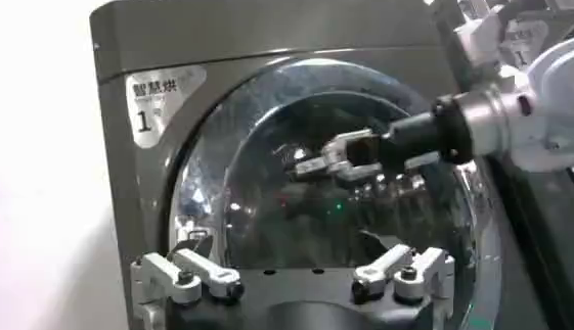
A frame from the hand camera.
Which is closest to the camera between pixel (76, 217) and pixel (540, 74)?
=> Pixel (540, 74) is in front.
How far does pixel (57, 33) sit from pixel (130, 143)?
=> Approximately 110.5 centimetres.
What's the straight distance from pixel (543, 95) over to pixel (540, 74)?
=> roughly 1.9 centimetres
